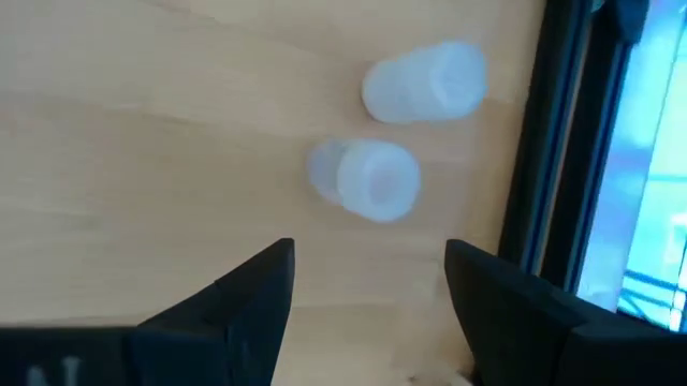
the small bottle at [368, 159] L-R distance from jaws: left 0.1 cm
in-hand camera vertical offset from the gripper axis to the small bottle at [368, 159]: up 1.8 cm
